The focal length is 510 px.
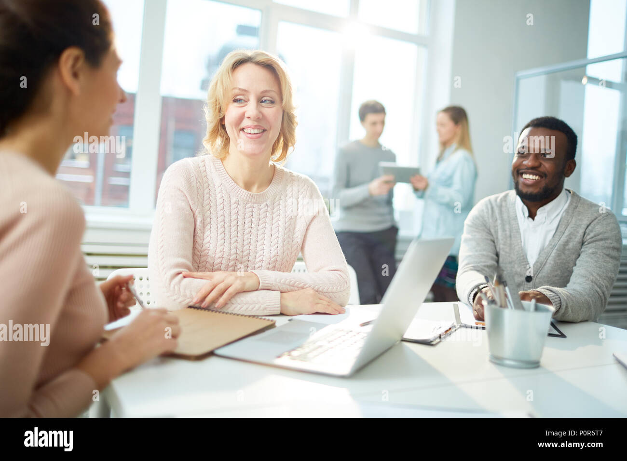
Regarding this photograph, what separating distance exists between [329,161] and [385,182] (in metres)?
0.87

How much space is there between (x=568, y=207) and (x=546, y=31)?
3.37 metres

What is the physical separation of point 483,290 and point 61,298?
3.28ft

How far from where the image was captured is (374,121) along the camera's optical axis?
10.7 ft

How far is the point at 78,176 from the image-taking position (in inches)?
121

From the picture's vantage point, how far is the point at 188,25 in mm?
3229

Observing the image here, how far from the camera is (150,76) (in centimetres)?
313

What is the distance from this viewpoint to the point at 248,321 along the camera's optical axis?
1006mm

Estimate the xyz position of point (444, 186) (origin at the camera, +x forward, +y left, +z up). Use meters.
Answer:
(3.21, -0.83, 0.28)

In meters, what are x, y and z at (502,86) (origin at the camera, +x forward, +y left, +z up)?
(4.20, -1.57, 1.19)

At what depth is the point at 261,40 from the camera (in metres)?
3.50

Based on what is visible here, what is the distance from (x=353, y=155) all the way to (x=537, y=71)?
5.16ft

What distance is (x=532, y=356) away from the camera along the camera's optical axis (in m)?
0.86

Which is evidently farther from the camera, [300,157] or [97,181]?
[300,157]

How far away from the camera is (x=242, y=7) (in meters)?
3.41

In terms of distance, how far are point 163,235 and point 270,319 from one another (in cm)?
45

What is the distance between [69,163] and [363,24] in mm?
2318

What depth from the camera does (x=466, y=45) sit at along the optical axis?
13.3ft

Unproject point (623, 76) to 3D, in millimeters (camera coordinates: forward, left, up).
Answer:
(3184, -1951, 969)

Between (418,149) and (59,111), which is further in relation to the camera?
(418,149)

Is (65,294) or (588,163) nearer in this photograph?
(65,294)
